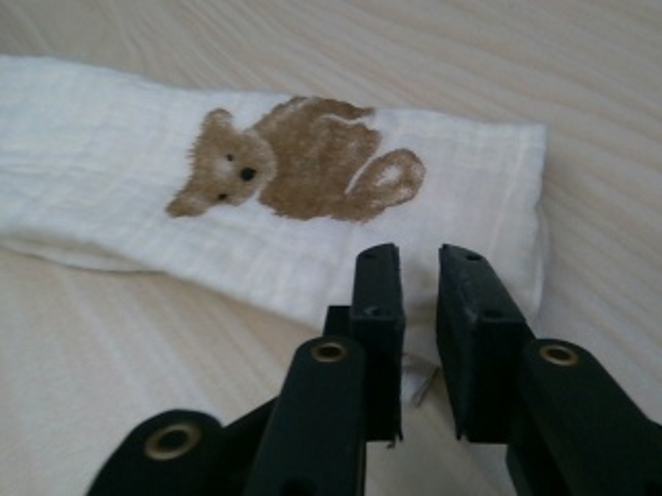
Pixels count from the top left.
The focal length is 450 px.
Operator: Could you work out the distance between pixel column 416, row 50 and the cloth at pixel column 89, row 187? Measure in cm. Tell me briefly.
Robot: roughly 13.4 cm
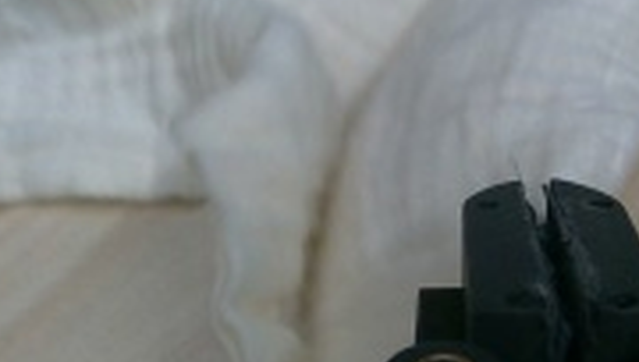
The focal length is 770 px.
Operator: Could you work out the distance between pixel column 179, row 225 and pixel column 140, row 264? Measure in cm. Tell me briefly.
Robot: roughly 1.2 cm
